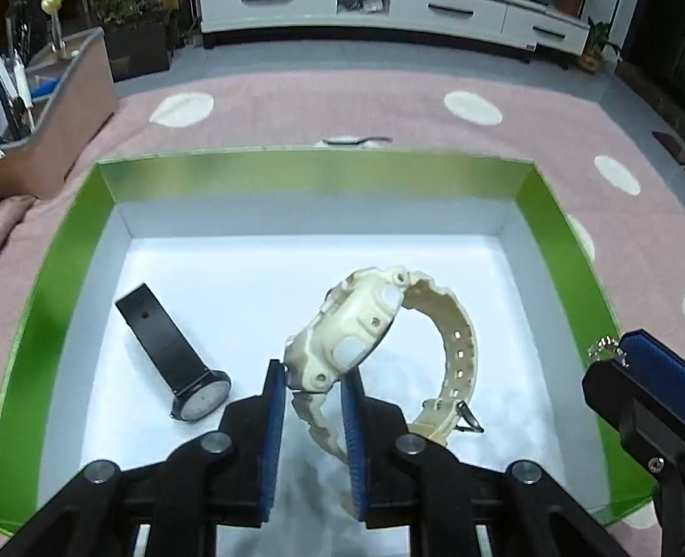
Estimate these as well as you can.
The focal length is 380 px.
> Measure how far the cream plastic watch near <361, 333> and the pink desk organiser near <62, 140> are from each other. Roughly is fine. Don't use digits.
Three hundred forty millimetres.
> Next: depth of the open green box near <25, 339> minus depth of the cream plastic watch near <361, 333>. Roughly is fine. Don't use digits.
Twenty-four millimetres.
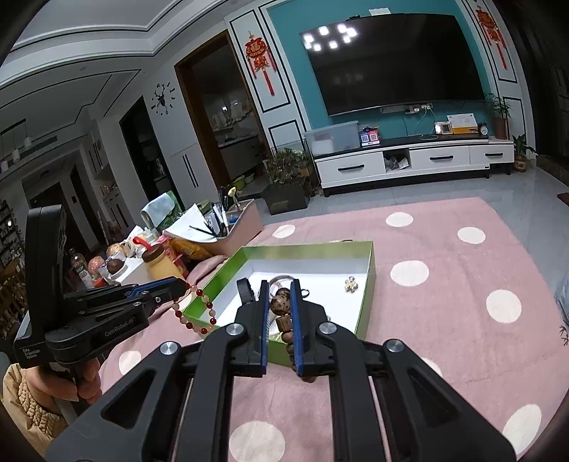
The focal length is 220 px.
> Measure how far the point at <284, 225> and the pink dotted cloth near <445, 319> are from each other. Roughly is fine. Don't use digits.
Five hundred twenty-five millimetres.
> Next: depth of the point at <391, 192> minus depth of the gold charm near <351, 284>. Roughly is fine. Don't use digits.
One thousand three hundred thirty-two millimetres.
